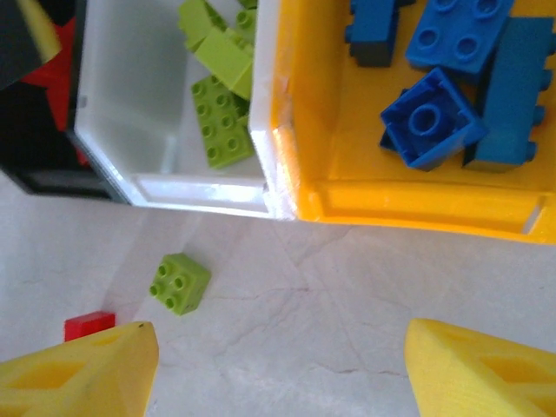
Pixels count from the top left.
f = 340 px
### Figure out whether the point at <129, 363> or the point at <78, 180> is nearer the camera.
The nearer one is the point at <129, 363>.

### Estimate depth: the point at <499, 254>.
The point at <499, 254> sits about 17.6 cm away.

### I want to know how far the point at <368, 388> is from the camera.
20.0 cm from the camera.

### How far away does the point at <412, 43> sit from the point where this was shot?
Somewhere near 15.0 cm.

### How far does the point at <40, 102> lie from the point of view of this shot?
27.9 cm from the camera.

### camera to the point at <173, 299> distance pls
22.8 cm, roughly.

